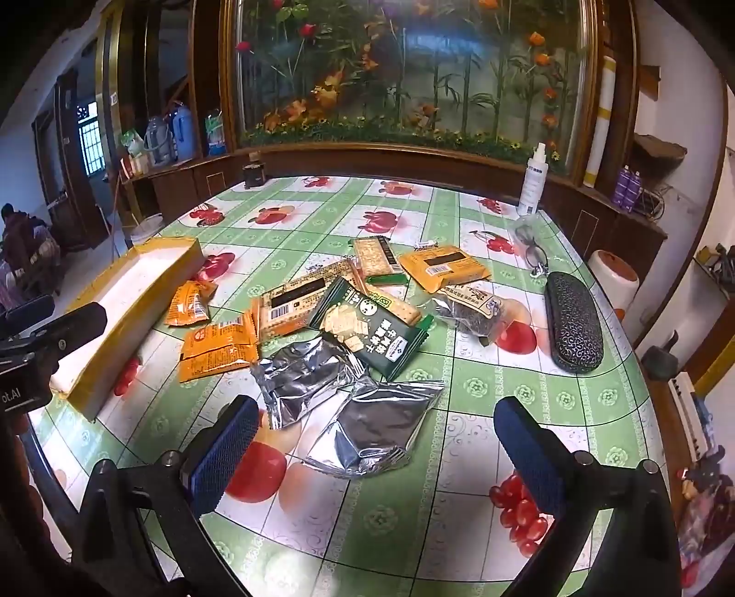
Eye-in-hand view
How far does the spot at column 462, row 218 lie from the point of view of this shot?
49.2 centimetres, roughly.
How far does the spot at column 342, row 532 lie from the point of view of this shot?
14.7 centimetres, roughly.
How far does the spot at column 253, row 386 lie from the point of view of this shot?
22.8 centimetres, roughly.
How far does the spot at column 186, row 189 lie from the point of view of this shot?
124.4 centimetres, roughly.
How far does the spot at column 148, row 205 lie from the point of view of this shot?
151.5 centimetres, roughly.
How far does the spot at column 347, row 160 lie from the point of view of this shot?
119.2 centimetres, roughly.
